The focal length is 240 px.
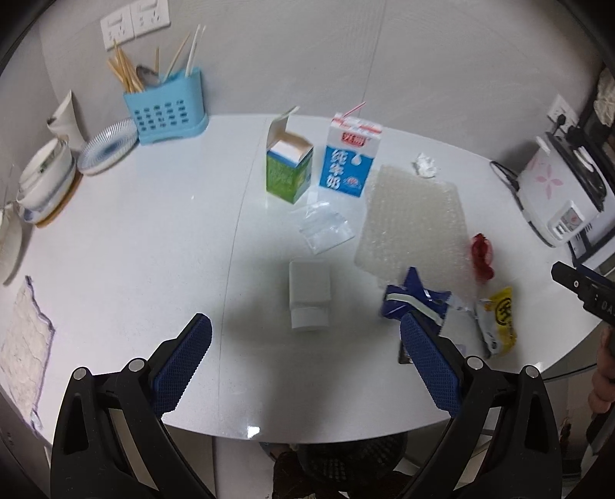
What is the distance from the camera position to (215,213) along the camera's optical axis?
0.30 meters

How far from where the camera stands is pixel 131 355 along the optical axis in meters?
0.20

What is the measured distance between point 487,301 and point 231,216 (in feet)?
1.26

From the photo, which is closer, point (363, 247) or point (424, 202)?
point (363, 247)

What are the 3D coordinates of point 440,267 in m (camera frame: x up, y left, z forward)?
(-0.021, -0.190, 0.292)

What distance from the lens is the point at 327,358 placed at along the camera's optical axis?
9.01 inches

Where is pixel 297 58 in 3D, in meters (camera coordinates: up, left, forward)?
(0.354, 0.013, 0.321)

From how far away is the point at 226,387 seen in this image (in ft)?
0.67

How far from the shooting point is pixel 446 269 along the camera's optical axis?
29.1cm

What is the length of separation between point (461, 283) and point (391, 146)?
0.962 feet

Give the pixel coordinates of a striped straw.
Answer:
(354, 109)

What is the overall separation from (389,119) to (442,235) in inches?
11.31

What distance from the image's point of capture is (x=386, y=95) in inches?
14.92

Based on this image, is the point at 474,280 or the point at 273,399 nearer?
the point at 273,399

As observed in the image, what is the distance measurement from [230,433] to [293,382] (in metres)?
0.09

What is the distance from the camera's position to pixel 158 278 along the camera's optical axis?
0.829ft

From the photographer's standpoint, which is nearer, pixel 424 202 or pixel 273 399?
pixel 273 399

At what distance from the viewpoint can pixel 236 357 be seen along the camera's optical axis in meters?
0.22
